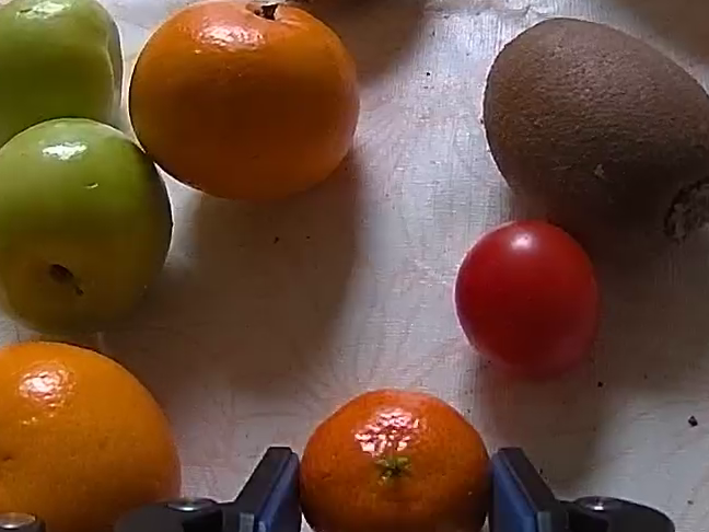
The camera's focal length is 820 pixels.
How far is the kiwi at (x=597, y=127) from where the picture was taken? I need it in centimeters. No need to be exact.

In this image, the depth of the kiwi at (x=597, y=127) is roughly 17 centimetres.

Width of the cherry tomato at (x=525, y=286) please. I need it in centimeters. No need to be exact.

For the cherry tomato at (x=525, y=286), the width is 3 centimetres.

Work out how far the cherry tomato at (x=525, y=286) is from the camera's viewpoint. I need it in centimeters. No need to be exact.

Seen from the camera, the cherry tomato at (x=525, y=286) lies at a depth of 16 centimetres.

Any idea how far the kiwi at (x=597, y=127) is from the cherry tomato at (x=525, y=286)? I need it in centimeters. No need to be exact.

From the kiwi at (x=597, y=127) to the cherry tomato at (x=525, y=286) it is 4 centimetres.

